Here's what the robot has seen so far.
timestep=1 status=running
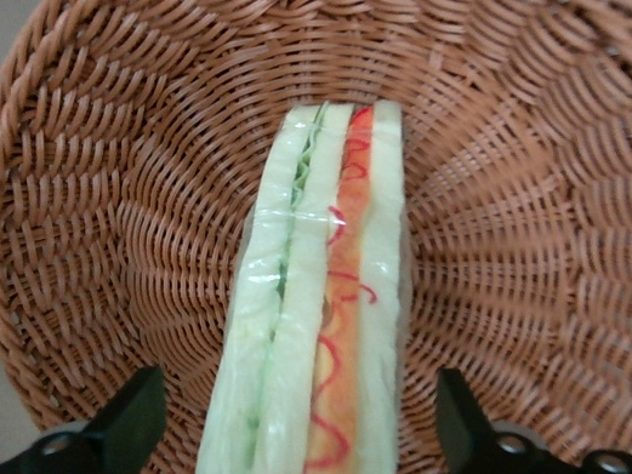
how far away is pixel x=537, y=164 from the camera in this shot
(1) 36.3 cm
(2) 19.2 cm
2
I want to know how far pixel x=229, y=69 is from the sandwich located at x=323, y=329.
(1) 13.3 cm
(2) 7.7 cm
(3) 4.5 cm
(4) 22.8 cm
1
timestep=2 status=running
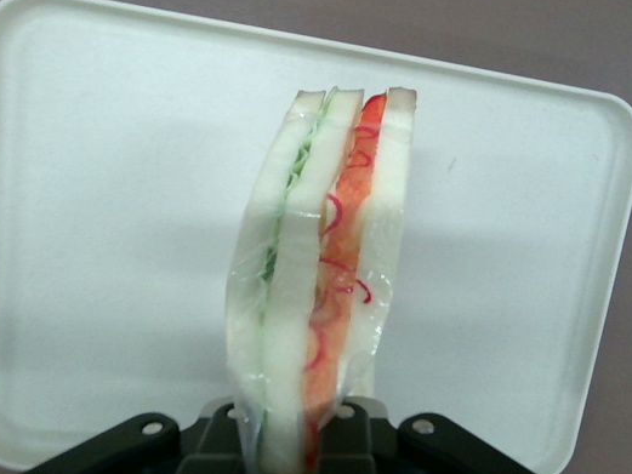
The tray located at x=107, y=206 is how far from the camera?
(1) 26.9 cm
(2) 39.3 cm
1
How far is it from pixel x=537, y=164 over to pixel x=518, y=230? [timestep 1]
2.9 cm.
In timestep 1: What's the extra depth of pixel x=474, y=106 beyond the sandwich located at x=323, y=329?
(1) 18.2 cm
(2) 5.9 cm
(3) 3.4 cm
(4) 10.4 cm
2
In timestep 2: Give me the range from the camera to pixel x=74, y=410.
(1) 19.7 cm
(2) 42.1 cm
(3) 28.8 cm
3
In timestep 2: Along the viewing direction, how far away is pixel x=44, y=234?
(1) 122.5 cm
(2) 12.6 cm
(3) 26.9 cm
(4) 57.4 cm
3
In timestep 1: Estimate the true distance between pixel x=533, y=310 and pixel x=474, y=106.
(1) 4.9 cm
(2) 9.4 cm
2
